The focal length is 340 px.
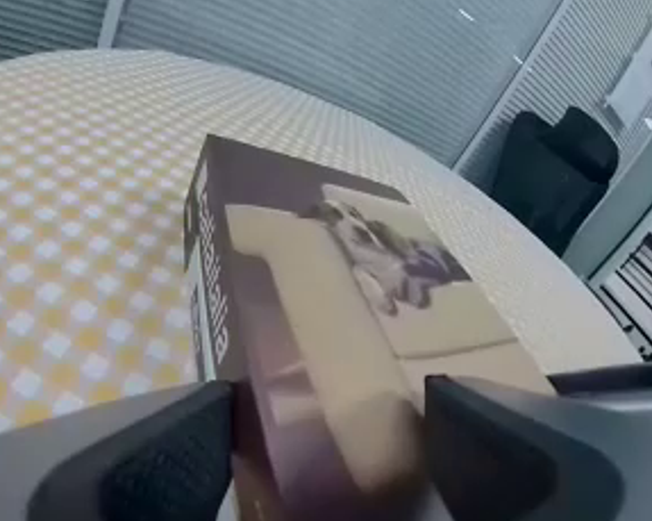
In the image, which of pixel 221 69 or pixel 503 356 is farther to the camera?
pixel 221 69

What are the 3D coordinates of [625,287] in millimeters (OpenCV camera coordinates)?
(2306, 270, 2182)

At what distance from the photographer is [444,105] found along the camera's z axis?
3.115 ft

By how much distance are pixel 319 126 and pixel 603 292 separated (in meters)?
2.866

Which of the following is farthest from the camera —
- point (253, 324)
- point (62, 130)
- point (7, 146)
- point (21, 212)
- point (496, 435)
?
point (62, 130)

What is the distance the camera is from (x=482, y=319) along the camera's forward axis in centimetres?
17.9

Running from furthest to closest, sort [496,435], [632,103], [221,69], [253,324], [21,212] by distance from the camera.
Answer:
[632,103] > [221,69] > [21,212] > [253,324] > [496,435]

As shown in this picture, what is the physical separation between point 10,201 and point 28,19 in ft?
2.475

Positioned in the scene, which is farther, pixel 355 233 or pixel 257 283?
pixel 355 233

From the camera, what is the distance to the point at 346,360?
110 millimetres

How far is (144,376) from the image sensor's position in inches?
5.43

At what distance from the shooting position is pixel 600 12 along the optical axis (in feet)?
2.660

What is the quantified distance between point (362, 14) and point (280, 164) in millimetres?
786

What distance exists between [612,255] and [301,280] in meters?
2.900

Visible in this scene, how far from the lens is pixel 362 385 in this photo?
0.353ft

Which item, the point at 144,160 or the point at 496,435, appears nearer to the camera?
the point at 496,435

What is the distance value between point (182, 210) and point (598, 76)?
1528mm

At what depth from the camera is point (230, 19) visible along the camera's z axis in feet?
2.117

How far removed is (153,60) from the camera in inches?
17.04

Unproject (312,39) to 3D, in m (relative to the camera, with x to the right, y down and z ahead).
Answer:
(-0.032, -0.532, 0.726)

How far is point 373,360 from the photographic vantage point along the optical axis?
11.4 cm

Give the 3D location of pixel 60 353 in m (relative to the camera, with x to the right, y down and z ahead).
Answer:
(-0.112, 0.042, 0.123)

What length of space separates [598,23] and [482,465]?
1468 mm
